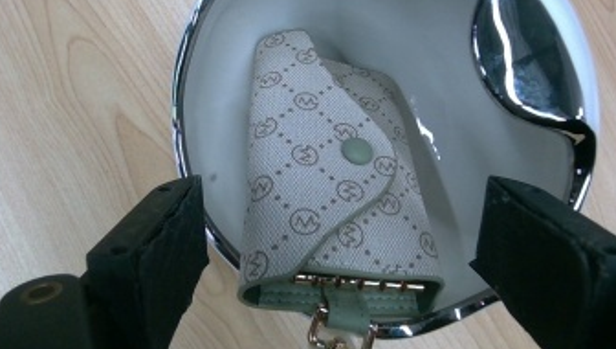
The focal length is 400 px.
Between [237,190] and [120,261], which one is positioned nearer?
[120,261]

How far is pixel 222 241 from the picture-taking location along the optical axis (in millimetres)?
128

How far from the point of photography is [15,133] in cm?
18.5

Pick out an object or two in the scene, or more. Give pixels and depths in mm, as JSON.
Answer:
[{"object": "white chrome-rimmed bowl", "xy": [224, 56], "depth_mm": 144}]

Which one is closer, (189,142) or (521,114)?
(521,114)

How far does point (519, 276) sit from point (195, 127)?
104mm

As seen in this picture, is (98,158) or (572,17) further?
(98,158)

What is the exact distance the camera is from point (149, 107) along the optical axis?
0.195 metres

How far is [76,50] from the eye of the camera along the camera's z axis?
19.0 cm

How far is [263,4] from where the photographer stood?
14.6 centimetres

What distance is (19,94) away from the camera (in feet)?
0.609

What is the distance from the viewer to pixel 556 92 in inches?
3.74

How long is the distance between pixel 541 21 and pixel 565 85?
0.016 m

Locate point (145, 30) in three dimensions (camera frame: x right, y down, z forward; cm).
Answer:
(-8.0, -7.1, 19.5)

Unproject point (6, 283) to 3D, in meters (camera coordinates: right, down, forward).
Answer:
(-0.139, 0.050, 0.183)

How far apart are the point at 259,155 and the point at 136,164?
0.315 feet

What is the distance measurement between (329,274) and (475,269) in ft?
0.152

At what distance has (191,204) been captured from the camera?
0.291ft
